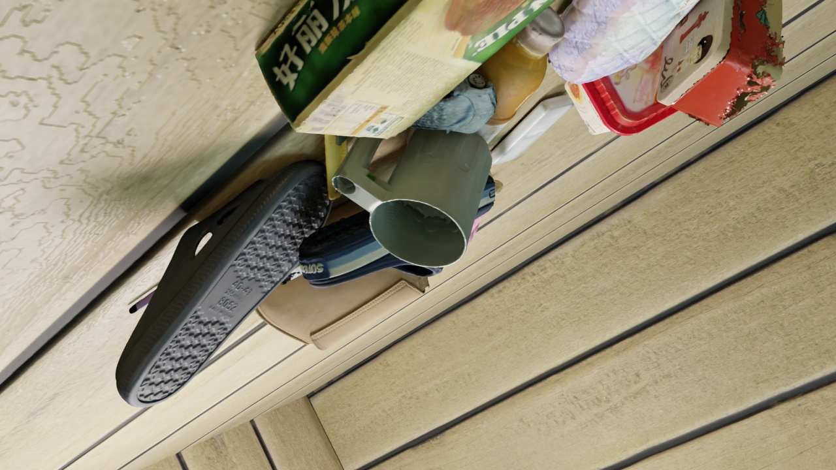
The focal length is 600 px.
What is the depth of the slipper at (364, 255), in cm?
61.0
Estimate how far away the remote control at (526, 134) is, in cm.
79.7
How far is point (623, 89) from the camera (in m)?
0.61
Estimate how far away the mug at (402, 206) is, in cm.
51.0
